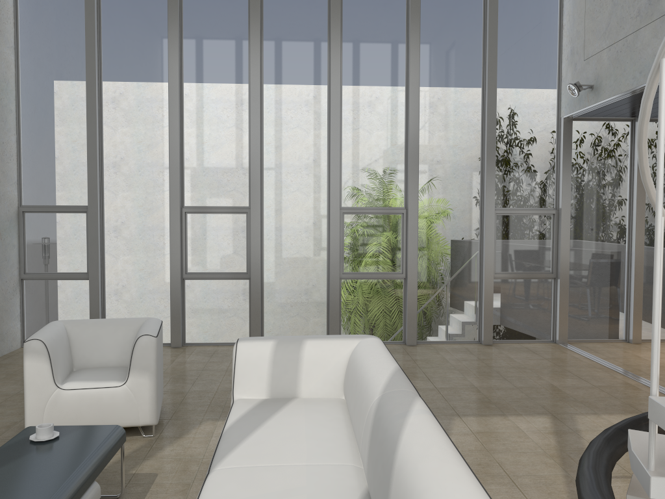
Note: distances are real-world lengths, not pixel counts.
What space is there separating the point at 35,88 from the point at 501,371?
233 inches

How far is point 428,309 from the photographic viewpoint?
6.90 m

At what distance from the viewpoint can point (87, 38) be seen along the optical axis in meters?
6.42

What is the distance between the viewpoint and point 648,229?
276 inches

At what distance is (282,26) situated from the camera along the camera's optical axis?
21.8 ft

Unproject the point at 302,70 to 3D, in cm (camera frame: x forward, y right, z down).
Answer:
(668, -35, -208)

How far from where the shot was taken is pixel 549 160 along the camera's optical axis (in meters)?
6.89

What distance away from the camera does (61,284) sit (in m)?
6.64

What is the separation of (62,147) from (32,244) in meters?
1.16

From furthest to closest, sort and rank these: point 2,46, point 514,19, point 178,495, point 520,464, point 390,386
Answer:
point 514,19
point 2,46
point 520,464
point 178,495
point 390,386

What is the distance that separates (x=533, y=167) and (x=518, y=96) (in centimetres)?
86

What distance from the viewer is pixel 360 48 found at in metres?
6.70

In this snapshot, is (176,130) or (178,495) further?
(176,130)

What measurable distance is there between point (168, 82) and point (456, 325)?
14.5ft

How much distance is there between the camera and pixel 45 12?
6.49 metres

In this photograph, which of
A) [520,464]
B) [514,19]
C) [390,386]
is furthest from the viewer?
[514,19]

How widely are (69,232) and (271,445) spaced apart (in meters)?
4.88

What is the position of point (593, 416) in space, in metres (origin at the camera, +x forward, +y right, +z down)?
(4.33, 1.97, 1.25)

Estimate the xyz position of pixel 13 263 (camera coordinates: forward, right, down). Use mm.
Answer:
(6442, -3563, 156)

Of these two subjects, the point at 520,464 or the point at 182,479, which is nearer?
the point at 182,479

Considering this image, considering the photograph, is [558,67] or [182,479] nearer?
[182,479]

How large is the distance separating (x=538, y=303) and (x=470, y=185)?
5.44 feet

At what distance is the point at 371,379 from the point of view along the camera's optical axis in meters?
2.79
